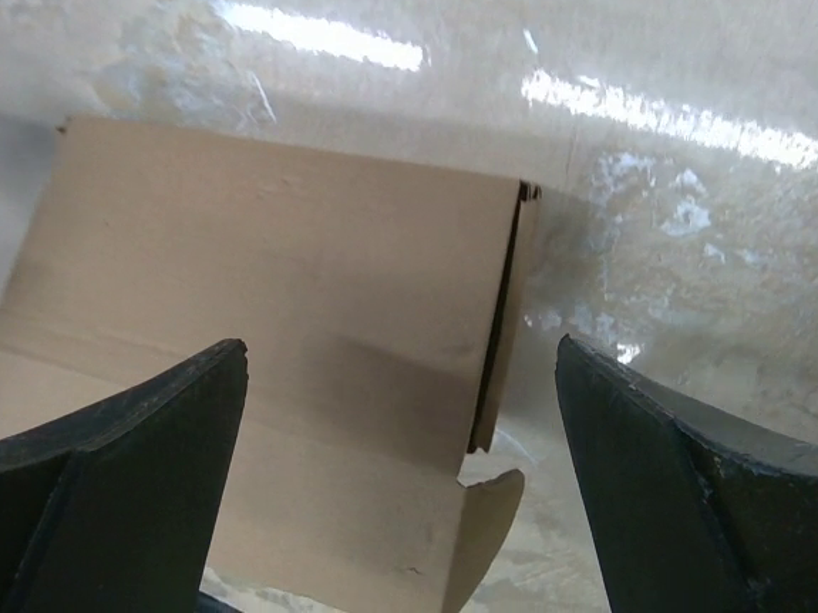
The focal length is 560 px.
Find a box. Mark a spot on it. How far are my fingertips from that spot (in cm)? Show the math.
Where the fingertips would meet: at (398, 347), depth ≈ 14.9 cm
Box: at (366, 278), depth ≈ 17.8 cm
Ahead = object depth - fingertip depth = 17.8 - 14.9 = 2.9 cm
Right of the fingertips ≈ -1.0 cm
Down from the fingertips ≈ -1.9 cm
Straight-line distance = √(ahead² + right² + down²) = √(2.9² + (-1.0)² + (-1.9)²) = 3.6 cm
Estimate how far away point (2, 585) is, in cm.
6.2
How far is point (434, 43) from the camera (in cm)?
21.9
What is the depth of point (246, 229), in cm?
18.8
